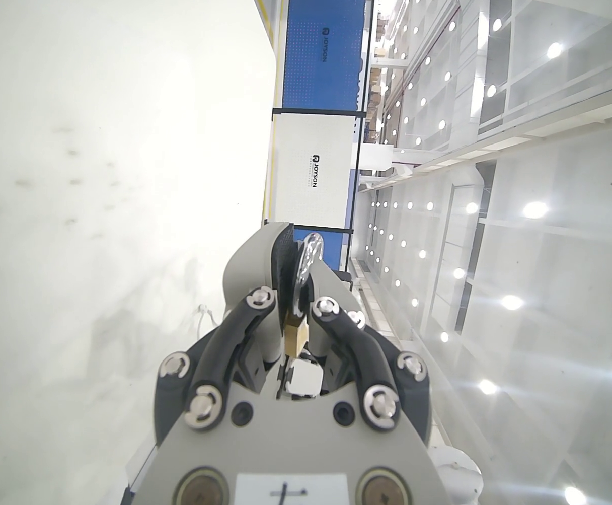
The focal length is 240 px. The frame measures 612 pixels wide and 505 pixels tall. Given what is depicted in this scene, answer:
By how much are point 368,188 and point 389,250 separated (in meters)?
2.551

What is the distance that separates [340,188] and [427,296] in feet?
20.167

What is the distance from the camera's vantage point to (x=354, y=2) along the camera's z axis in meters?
2.428

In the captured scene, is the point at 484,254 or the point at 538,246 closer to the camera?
the point at 538,246

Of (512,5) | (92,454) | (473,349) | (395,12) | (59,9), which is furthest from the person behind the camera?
(395,12)

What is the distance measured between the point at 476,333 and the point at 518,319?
3.814ft

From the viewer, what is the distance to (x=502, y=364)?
5326mm

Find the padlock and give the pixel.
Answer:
(295, 333)

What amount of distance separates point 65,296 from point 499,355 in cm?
734.9

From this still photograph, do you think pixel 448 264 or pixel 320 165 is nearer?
pixel 320 165

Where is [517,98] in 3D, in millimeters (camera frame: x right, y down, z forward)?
(4268, -3091, 4537)

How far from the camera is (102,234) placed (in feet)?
0.544

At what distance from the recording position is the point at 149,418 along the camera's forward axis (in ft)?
0.873

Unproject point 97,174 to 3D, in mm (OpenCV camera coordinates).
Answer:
(-142, -53, 153)

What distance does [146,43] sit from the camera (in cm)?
16.8

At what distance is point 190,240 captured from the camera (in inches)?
11.46

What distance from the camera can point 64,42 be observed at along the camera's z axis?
11.1 centimetres

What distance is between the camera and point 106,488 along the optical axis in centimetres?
20.3
